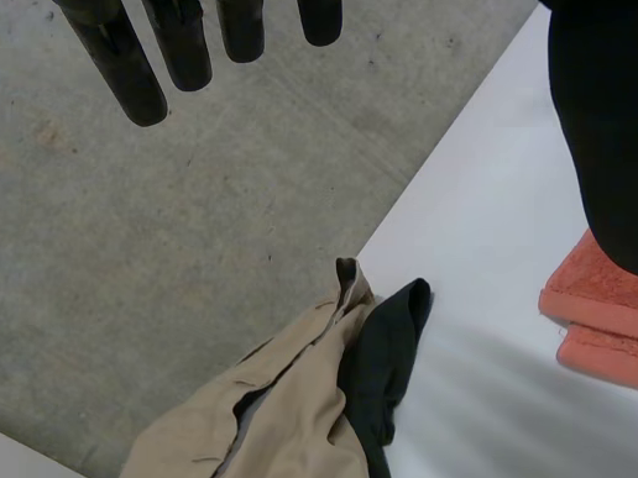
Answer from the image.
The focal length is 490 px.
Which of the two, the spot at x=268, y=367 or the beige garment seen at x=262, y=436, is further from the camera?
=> spot at x=268, y=367
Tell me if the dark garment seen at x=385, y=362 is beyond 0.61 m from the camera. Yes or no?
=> no
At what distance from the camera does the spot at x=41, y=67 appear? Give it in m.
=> 0.581
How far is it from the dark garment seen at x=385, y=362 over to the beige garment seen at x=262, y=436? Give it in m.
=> 0.115
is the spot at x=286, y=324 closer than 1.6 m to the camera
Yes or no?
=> yes
